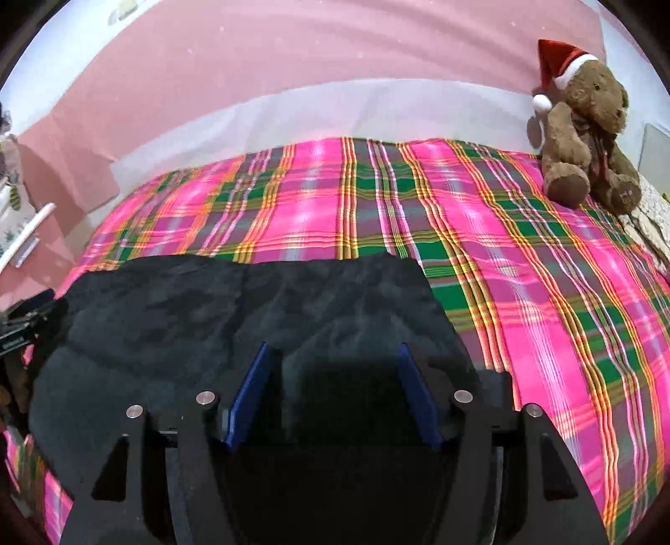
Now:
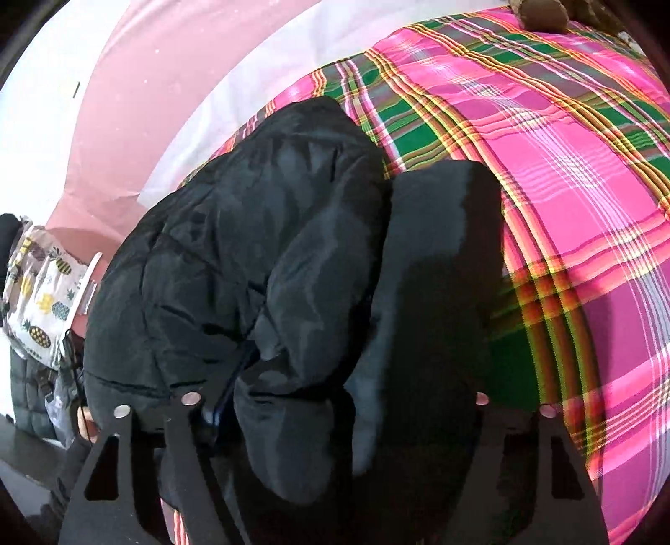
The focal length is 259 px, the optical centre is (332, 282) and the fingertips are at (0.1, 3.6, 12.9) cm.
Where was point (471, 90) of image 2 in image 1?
[496, 262]
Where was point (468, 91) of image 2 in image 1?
[494, 262]
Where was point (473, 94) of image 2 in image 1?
[498, 269]
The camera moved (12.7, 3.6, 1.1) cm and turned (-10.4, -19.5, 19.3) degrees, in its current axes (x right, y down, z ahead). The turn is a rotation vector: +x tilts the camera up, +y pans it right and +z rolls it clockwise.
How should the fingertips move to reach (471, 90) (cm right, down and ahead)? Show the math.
Same point in image 1: (496, 262)
Lens distortion: large, but it has little effect on this depth
Corrected for the turn = (496, 262) rotated by (10.4, 19.5, -19.3) degrees = (642, 100)
Shift in x = 642 − 471 = 171 px
Pixels from centre = 642 − 332 = 310 px
Depth = (focal length × move right − pixels from centre × move ahead) ÷ shift = (259 × 12.7 − 310 × 1.1) ÷ 171 = (3289.3 − 341) ÷ 171 = 2948.3 ÷ 171 = 17.2 cm
Right of the camera ≈ 13.5 cm
Down from the camera ≈ -18.6 cm
From the fingertips = (right, down, depth) − fingertips = (13.5, -18.6, 17.2) − (0.1, 3.6, 12.9) = (13.4, -22.2, 4.3) cm
Would closing now pinch that exact spot? no
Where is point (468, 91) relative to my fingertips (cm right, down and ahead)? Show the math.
Same point in image 1: (494, 262)
Lens distortion: large, but it has little effect on this depth
Corrected for the turn = (494, 262) rotated by (10.4, 19.5, -19.3) degrees = (639, 102)
Shift in x = 639 − 468 = 171 px
Pixels from centre = 639 − 332 = 307 px
Depth = (focal length × move right − pixels from centre × move ahead) ÷ shift = (259 × 12.7 − 307 × 1.1) ÷ 171 = (3289.3 − 337.7) ÷ 171 = 2951.6 ÷ 171 = 17.3 cm
Right of the camera ≈ 13.1 cm
Down from the camera ≈ -18.4 cm
From the fingertips = (right, down, depth) − fingertips = (13.1, -18.4, 17.3) − (0.1, 3.6, 12.9) = (13.0, -22.0, 4.4) cm
Would closing now pinch that exact spot? no
